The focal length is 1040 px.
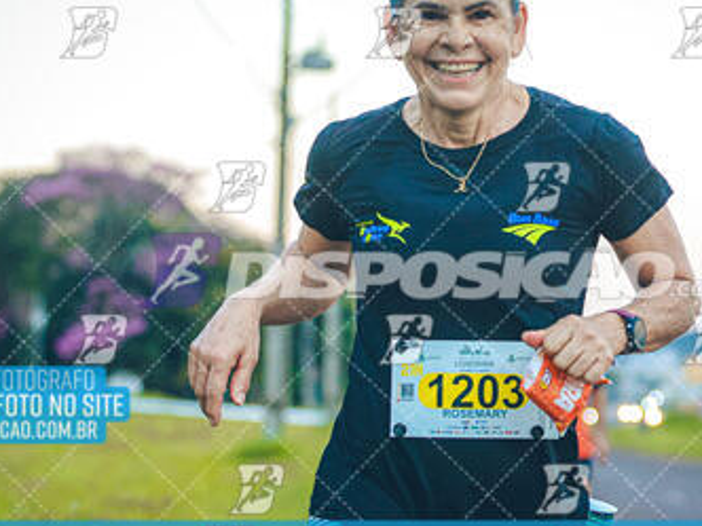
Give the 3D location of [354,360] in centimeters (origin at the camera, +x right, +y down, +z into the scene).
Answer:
(1, 26, 276)

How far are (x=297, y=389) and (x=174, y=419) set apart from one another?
5062 millimetres

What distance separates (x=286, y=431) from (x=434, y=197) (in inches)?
487

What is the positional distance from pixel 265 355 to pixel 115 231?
49.4 feet

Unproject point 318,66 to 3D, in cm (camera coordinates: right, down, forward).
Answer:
(-19, -112, 589)

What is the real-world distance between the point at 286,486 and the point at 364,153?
3.18 metres

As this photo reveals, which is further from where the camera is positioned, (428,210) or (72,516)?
(72,516)

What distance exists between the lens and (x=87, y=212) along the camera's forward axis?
28753 millimetres

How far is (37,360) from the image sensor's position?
17.1 feet

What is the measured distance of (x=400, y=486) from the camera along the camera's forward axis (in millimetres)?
2722

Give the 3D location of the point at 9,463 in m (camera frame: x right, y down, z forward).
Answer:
(-2.06, 1.21, 6.48)

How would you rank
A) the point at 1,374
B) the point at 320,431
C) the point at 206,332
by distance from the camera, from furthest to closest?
the point at 320,431 > the point at 1,374 > the point at 206,332

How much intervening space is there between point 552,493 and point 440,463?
1.06 feet

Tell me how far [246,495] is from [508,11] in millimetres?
2566

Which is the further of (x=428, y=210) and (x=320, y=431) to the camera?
(x=320, y=431)

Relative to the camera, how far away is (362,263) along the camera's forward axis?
2.77 meters

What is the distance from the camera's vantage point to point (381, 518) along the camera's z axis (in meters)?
2.67

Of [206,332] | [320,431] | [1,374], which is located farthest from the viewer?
[320,431]

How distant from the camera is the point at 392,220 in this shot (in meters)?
2.75

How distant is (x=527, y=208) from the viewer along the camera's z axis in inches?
107

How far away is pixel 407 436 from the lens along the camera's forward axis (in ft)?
9.14

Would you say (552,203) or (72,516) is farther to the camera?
(72,516)

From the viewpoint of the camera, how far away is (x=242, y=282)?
385 cm
